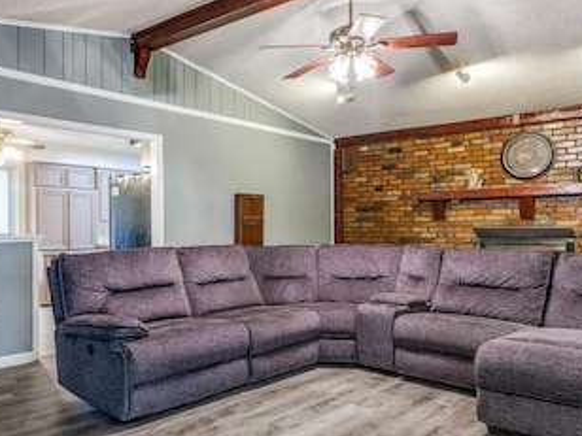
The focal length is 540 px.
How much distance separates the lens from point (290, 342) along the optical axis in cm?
397

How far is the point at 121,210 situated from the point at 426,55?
13.6 ft

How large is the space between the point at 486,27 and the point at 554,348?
2805 mm

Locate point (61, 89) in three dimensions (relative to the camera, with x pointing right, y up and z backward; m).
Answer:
(-2.01, 1.12, -4.51)

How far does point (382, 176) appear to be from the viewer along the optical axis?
289 inches

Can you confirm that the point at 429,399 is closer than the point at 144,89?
Yes

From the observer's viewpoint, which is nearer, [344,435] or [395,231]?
[344,435]

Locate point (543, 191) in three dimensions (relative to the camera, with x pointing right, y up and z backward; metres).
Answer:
(2.53, 0.26, -6.02)

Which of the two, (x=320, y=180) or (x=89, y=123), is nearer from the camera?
(x=89, y=123)

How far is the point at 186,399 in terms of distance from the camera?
3206 millimetres

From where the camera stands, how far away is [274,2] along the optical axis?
4.10 m

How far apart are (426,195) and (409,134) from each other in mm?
825

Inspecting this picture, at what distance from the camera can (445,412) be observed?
3425 millimetres

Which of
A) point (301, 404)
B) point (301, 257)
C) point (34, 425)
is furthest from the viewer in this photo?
point (301, 257)

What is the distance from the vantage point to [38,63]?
4340mm

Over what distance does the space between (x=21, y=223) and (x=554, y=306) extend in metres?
6.67

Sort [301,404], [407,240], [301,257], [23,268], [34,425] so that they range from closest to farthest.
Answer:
[34,425] → [301,404] → [23,268] → [301,257] → [407,240]

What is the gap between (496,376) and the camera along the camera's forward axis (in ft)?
9.91

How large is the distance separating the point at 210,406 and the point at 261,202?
3.47 m

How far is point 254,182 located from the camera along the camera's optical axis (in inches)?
256

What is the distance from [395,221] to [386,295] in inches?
108

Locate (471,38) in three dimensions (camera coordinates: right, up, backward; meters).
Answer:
(1.48, 1.51, -4.90)

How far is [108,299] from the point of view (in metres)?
3.51
